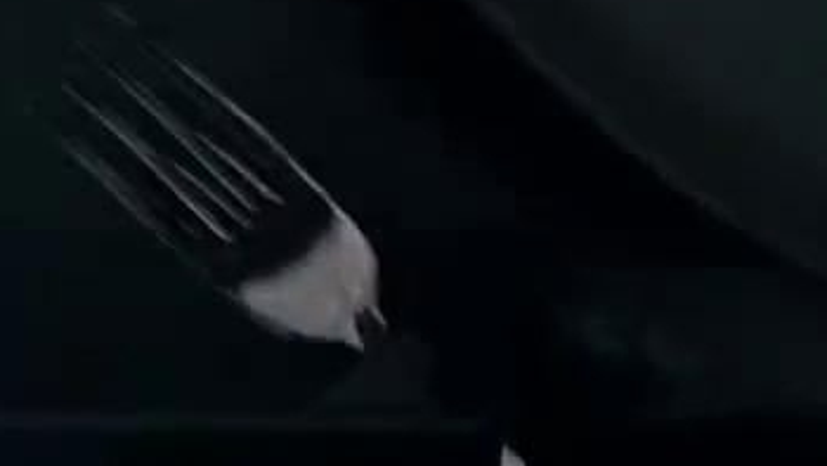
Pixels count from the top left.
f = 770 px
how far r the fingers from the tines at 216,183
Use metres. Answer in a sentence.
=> The gap is 0.049 m.
